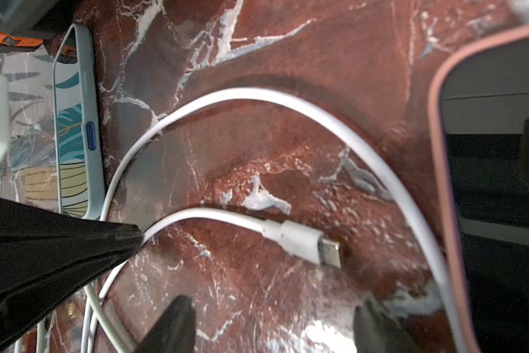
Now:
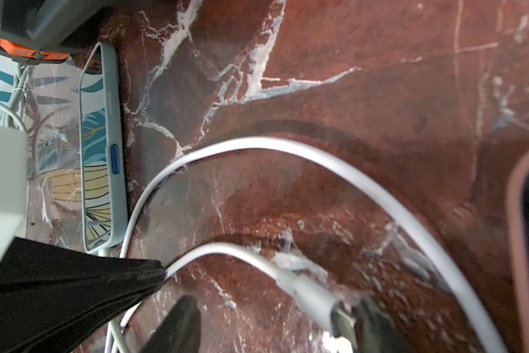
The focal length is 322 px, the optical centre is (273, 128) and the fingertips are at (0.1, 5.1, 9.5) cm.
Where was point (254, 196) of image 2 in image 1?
[226, 149]
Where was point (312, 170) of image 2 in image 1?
[276, 116]
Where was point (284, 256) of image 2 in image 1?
[252, 198]
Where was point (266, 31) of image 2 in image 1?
out of view
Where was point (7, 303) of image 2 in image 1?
out of view
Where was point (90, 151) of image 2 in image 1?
[65, 148]
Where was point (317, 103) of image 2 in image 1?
[280, 55]
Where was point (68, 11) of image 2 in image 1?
out of view
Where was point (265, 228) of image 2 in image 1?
[236, 176]
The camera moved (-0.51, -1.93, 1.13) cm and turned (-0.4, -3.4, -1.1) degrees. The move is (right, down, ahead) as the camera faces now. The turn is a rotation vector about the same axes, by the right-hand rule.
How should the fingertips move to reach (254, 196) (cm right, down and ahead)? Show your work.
Match in image 1: (226, 149)
Lens distortion: small
With the camera's turn undone = (226, 149) rotated by (0.4, 3.4, 1.1) degrees = (245, 146)
Shift in y = 146 − 196 = -50 px
Pixels from centre = 146 − 128 = 18 px
Depth = (focal length × move down − pixels from centre × move ahead) / shift = (322 × (-1.93) − 18 × 1.13) / (-50) = (-621.46 − 20.34) / (-50) = -641.8 / (-50) = 12.8 cm
Right of the camera ≈ -0.7 cm
Down from the camera ≈ 2.5 cm
Offset = (right, down, depth) − fingertips = (-0.7, 2.5, 12.8) − (0.1, 5.1, 9.5) = (-0.8, -2.6, 3.3) cm
Between the fingers? no
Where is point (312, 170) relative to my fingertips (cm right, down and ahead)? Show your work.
Match in image 1: (276, 116)
Lens distortion: small
With the camera's turn undone = (276, 116) rotated by (0.4, 3.4, 1.1) degrees = (295, 114)
Shift in y = 114 − 170 = -56 px
Pixels from centre = 114 − 128 = -14 px
Depth = (focal length × move down − pixels from centre × move ahead) / shift = (322 × (-1.93) − (-14) × 1.13) / (-56) = (-621.46 − (-15.82)) / (-56) = -605.64 / (-56) = 10.8 cm
Right of the camera = (x − centre x) × depth / focal length = (312 − 273) × 10.8 / 322 = 1.3 cm
Down from the camera = (y − centre y) × depth / focal length = (170 − 128) × 10.8 / 322 = 1.4 cm
Offset = (right, down, depth) − fingertips = (1.3, 1.4, 10.8) − (0.1, 5.1, 9.5) = (1.2, -3.7, 1.3) cm
Between the fingers? no
